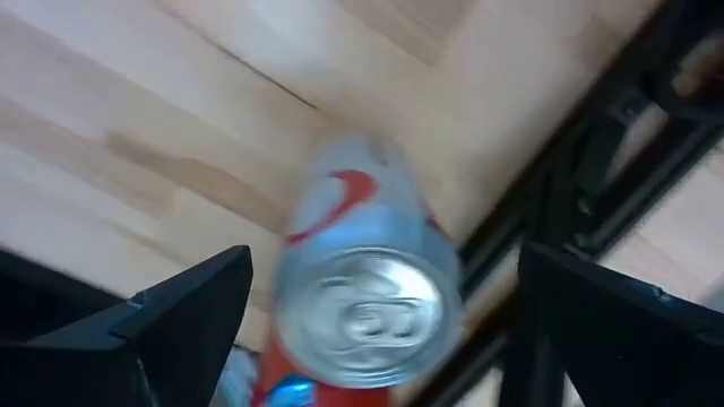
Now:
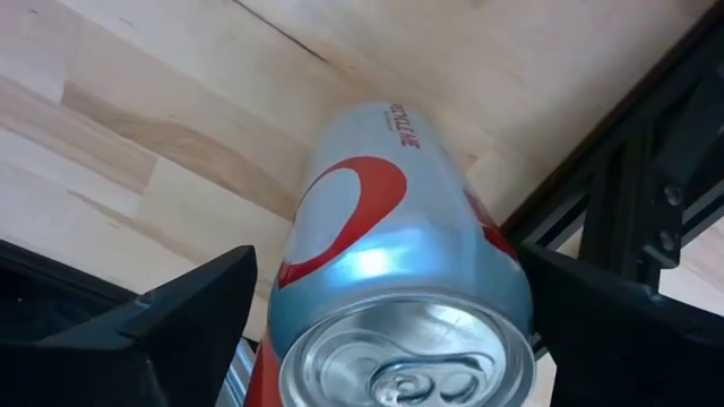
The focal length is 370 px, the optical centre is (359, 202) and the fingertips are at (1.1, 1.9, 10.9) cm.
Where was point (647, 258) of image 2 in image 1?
[569, 252]
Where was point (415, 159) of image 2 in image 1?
[385, 173]
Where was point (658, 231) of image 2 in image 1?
[573, 233]
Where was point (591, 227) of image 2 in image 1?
[528, 235]
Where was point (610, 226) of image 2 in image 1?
[542, 233]
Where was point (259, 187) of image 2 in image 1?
[259, 209]
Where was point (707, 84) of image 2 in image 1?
[604, 120]
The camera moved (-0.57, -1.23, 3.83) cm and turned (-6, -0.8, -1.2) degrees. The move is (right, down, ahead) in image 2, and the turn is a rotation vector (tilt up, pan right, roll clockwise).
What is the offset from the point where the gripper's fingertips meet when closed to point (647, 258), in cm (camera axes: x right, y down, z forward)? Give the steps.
In image 1: (569, 252)
Lens distortion: small
With the camera's turn undone = (569, 252) rotated by (6, 0.8, 1.2) degrees = (573, 218)
Parallax in x = 573 - 647 = -74 px
Pixels from centre = 573 - 359 = 214 px
Depth = (focal length * move right - pixels from centre * move ahead) / parallax = (370 * (-0.57) - 214 * 3.83) / (-74) = (-210.9 - 819.62) / (-74) = -1030.52 / (-74) = 13.9 cm
Right of the camera ≈ 11.0 cm
Down from the camera ≈ 2.1 cm
From the fingertips = (right, down, depth) - fingertips = (11.0, 2.1, 13.9) - (1.1, 1.9, 10.9) = (9.9, 0.2, 3.0) cm
If I closed now, would that point be between the fingertips? no
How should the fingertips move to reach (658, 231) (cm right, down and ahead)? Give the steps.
In image 1: (573, 233)
Lens distortion: small
With the camera's turn undone = (573, 233) rotated by (6, 0.8, 1.2) degrees = (579, 199)
Parallax in x = 579 - 658 = -79 px
Pixels from centre = 579 - 359 = 220 px
Depth = (focal length * move right - pixels from centre * move ahead) / parallax = (370 * (-0.57) - 220 * 3.83) / (-79) = (-210.9 - 842.6) / (-79) = -1053.5 / (-79) = 13.3 cm
Right of the camera ≈ 10.9 cm
Down from the camera ≈ 1.0 cm
From the fingertips = (right, down, depth) - fingertips = (10.9, 1.0, 13.3) - (1.1, 1.9, 10.9) = (9.8, -0.9, 2.4) cm
If I closed now, would that point be between the fingertips? no
